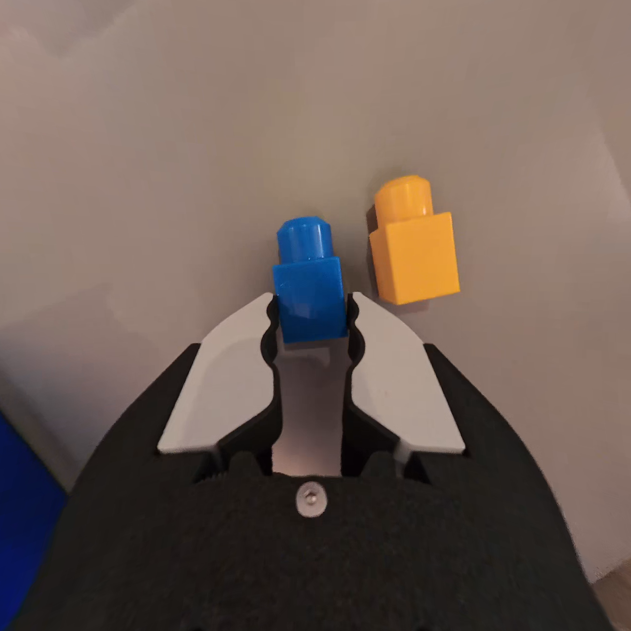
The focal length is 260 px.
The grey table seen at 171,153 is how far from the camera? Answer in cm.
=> about 13.9 centimeters
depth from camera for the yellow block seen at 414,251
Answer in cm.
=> about 12.3 centimeters
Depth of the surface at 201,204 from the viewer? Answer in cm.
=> about 14.4 centimeters
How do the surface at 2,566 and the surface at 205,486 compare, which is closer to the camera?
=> the surface at 205,486
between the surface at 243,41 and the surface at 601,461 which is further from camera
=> the surface at 601,461
